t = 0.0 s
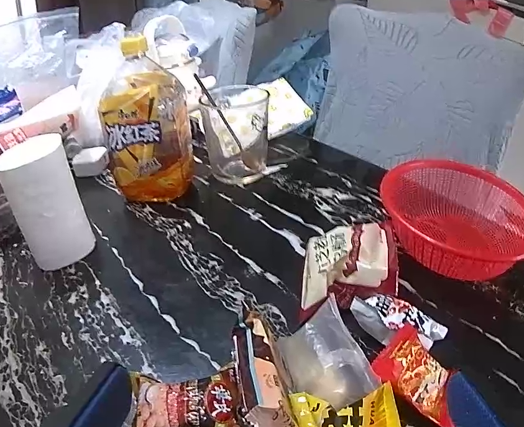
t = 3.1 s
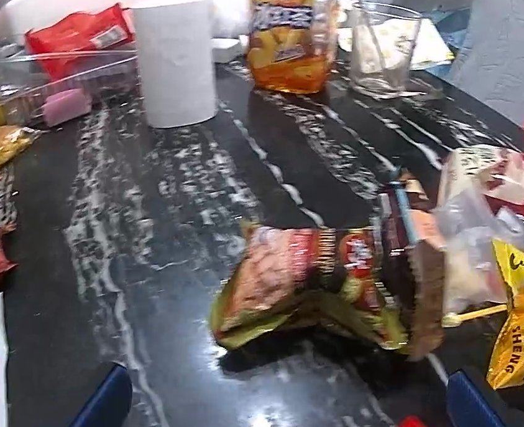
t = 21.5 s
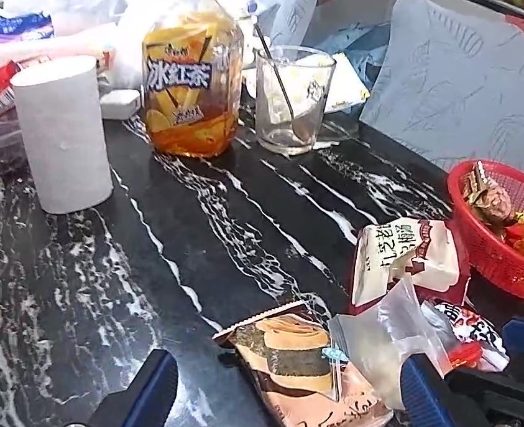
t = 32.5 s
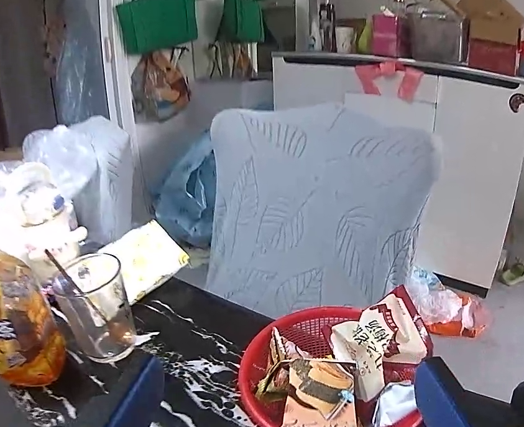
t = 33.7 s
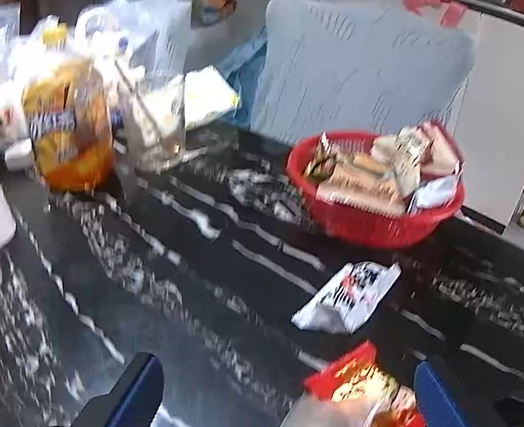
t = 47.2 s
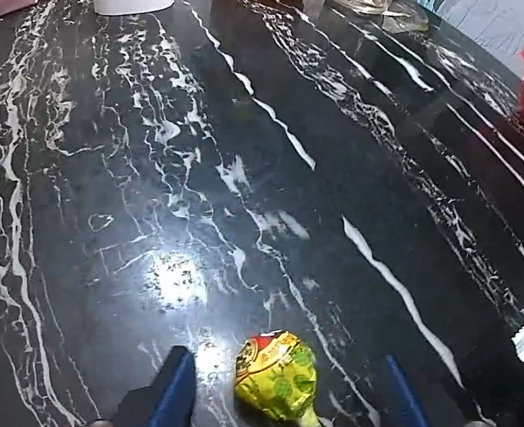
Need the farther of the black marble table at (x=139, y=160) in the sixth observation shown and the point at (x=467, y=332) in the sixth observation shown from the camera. That's the black marble table at (x=139, y=160) in the sixth observation shown.
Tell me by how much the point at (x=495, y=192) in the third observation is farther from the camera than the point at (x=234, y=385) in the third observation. The gap is 9.4 cm.
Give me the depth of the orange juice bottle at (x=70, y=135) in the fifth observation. I'd estimate 39.5 cm.
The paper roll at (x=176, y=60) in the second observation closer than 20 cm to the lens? no
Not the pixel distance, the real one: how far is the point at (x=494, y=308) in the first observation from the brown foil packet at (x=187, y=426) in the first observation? About 29.3 cm apart.
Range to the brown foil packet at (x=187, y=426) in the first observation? Close to 19.2 cm.
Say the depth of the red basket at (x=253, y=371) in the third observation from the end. 32.8 cm from the camera.
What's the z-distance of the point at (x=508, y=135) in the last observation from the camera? Its depth is about 26.3 cm.
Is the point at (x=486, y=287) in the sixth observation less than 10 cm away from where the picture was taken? no
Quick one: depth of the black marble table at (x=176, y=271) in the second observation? I'd estimate 23.6 cm.
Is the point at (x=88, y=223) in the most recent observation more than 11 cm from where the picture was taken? yes
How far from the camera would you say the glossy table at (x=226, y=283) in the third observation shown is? I'd say 27.7 cm.
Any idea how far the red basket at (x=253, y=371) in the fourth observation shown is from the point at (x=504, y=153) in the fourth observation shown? Roughly 143.0 cm in a straight line.
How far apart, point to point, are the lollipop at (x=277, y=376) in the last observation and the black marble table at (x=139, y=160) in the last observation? That's roughly 12.6 cm.
